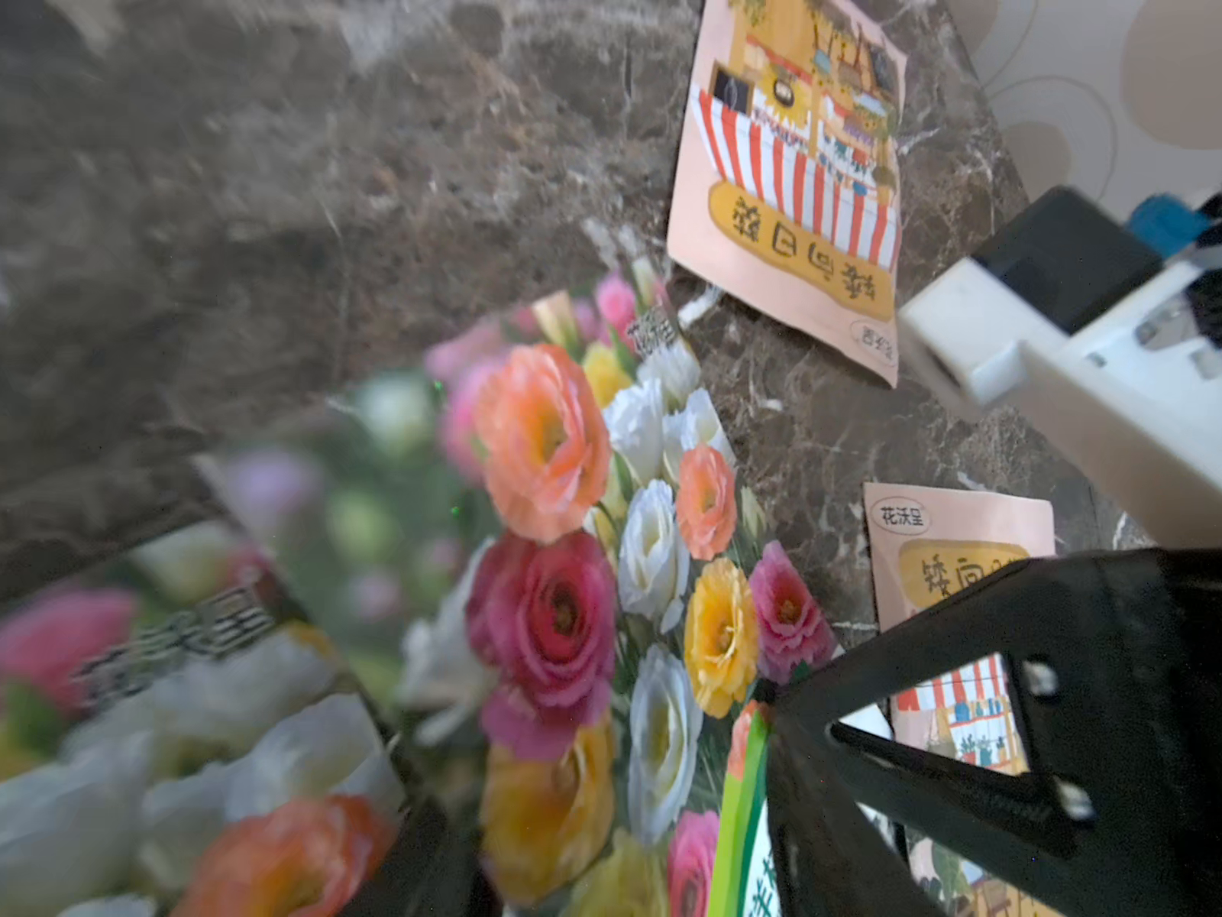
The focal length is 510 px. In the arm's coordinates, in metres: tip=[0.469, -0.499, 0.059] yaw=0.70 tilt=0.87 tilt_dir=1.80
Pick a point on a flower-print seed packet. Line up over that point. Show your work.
Flower-print seed packet: pixel (146, 743)
Going straight down, the gripper lands at: (620, 741)
Offset right in the image ≈ -0.078 m
Offset up in the image ≈ 0.003 m
Image right, in the arm's axes = (cos(yaw), sin(yaw)) = (cos(0.70), sin(0.70)) = (0.765, 0.644)
Image up, in the arm's axes = (-sin(yaw), cos(yaw)) = (-0.644, 0.765)
Move = offset right × image right + offset up × image up = -0.078 × (0.765, 0.644) + 0.003 × (-0.644, 0.765) = (-0.062, -0.048) m
New position = tip + move = (0.469, -0.499) + (-0.062, -0.048) = (0.407, -0.547) m
Distance to move = √((-0.062)² + (-0.048)²) = 0.078 m
Already lined up (within 0.02 m)? 0.078 ≥ 0.02, so no
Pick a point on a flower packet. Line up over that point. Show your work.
Flower packet: pixel (787, 189)
Going straight down, the gripper lands at: (620, 741)
Offset right in the image ≈ 0.079 m
Offset up in the image ≈ 0.169 m
Image right, in the arm's axes = (cos(yaw), sin(yaw)) = (cos(0.70), sin(0.70)) = (0.765, 0.644)
Image up, in the arm's axes = (-sin(yaw), cos(yaw)) = (-0.644, 0.765)
Move = offset right × image right + offset up × image up = 0.079 × (0.765, 0.644) + 0.169 × (-0.644, 0.765) = (-0.048, 0.180) m
New position = tip + move = (0.469, -0.499) + (-0.048, 0.180) = (0.421, -0.319) m
Distance to move = √((-0.048)² + 0.180²) = 0.186 m
Already lined up (within 0.02 m)? 0.186 ≥ 0.02, so no
